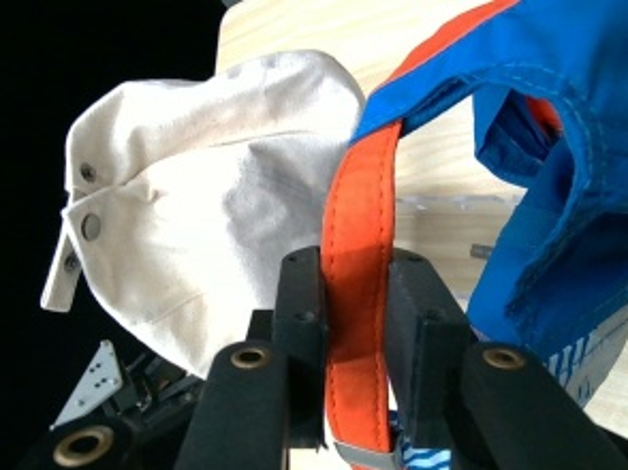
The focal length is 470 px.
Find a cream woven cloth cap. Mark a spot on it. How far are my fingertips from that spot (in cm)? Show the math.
Where the fingertips would meet: at (347, 283), depth ~ 11.2 cm
Cream woven cloth cap: at (203, 159), depth ~ 21.9 cm
Forward = object depth - fingertip depth = 21.9 - 11.2 = 10.7 cm
Right of the fingertips ~ -5.9 cm
Down from the fingertips ~ -5.2 cm
Total distance = sqrt(forward**2 + right**2 + down**2) = sqrt(10.7**2 + (-5.9)**2 + (-5.2)**2) = 13.3 cm
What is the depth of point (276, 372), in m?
0.068
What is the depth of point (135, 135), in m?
0.227
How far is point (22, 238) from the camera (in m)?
0.908
